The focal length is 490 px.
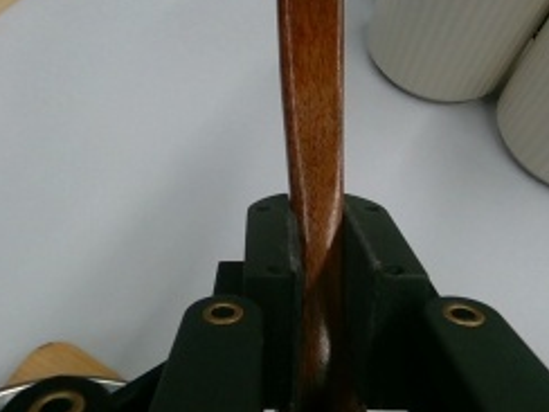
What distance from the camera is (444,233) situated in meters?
0.24

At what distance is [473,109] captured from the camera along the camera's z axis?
0.28 metres

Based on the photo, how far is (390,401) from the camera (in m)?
0.08

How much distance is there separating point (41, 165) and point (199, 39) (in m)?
0.12

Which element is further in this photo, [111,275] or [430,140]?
[430,140]

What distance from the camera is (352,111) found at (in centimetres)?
27.4

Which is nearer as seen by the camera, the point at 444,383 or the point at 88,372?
the point at 444,383

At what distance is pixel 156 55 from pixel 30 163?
0.10m

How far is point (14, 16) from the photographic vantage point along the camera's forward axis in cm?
29.4

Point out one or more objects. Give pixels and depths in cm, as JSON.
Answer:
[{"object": "wooden spoon", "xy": [311, 102], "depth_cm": 9.6}]

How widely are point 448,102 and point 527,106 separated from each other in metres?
0.05

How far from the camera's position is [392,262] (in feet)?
0.27

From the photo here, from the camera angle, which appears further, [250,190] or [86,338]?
[250,190]

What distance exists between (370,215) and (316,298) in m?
0.02

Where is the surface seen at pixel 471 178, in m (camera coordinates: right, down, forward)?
(0.103, -0.014, 0.256)

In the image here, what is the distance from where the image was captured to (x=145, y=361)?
197 millimetres

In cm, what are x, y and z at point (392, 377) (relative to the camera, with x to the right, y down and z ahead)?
(2.0, 2.8, 8.1)

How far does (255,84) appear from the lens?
0.28m
